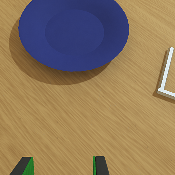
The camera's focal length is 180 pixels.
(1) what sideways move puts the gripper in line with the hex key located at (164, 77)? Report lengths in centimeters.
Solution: 12.8 centimeters right
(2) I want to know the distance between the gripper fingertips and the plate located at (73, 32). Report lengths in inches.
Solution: 8.8 inches
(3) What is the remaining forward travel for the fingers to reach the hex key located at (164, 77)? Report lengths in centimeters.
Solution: 15.2 centimeters
